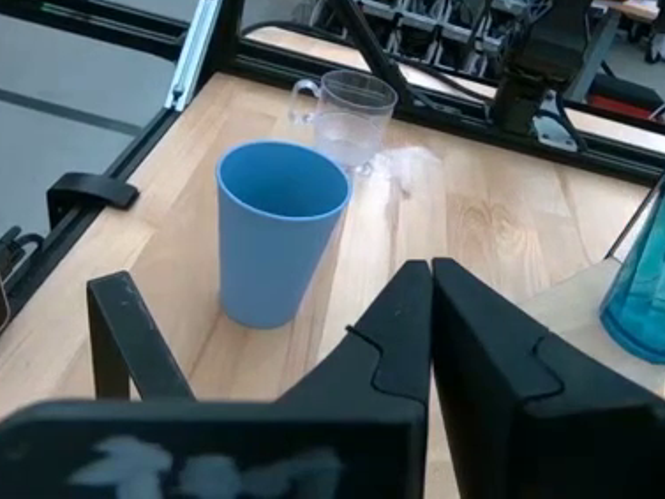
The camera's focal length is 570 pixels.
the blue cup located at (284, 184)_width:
67 mm
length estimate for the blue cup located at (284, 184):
119 mm
